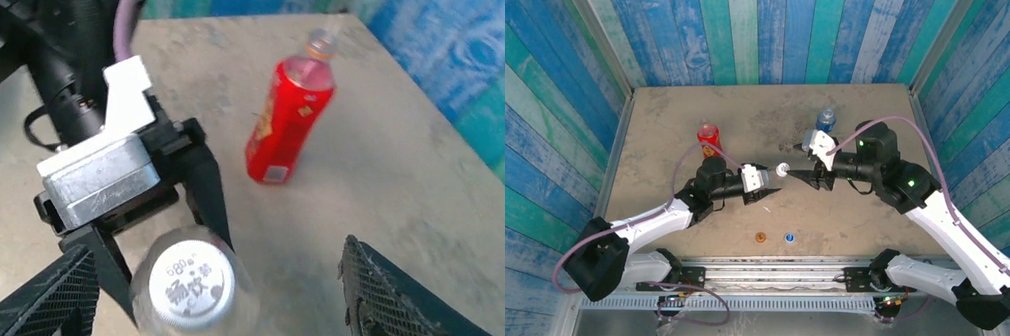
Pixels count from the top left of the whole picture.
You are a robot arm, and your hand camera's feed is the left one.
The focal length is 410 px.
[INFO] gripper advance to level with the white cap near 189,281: 3 cm
